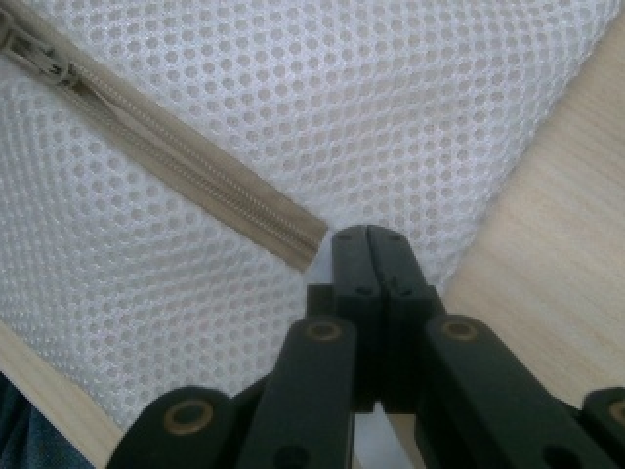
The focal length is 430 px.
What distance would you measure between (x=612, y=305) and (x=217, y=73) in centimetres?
11.4

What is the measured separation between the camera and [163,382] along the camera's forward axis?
10.5cm

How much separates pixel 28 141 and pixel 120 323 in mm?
53

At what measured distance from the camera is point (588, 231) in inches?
4.00

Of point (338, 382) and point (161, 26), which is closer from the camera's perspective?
point (338, 382)

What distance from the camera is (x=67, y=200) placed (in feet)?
0.355

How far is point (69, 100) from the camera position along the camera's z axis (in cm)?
11.4

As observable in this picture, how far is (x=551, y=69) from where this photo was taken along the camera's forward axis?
0.326ft

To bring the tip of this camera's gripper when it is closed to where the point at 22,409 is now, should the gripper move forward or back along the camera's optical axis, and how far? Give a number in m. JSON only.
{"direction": "forward", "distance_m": 0.105}

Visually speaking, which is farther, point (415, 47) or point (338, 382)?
point (415, 47)

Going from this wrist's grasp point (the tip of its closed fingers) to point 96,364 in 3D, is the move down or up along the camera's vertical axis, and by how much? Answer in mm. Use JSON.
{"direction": "down", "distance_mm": 25}

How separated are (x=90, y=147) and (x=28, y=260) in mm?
35

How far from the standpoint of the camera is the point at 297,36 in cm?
11.0

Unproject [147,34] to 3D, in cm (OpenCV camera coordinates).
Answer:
(-4.3, -5.3, 11.3)

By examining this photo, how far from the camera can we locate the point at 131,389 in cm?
10.5

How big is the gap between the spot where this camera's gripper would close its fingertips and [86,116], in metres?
0.082

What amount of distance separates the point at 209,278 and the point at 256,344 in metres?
0.021

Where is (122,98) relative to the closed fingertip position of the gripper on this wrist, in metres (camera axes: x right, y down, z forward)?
(-0.063, -0.044, 0.001)

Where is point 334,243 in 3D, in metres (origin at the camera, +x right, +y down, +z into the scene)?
(0.004, 0.002, 0.079)

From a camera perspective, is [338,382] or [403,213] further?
[403,213]

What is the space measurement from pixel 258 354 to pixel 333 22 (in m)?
0.086

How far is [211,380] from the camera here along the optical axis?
10.2 cm

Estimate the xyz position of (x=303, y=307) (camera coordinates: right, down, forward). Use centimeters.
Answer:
(-0.2, 1.7, 9.9)

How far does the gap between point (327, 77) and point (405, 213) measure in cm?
3.9

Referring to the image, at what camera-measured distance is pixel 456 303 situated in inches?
4.16
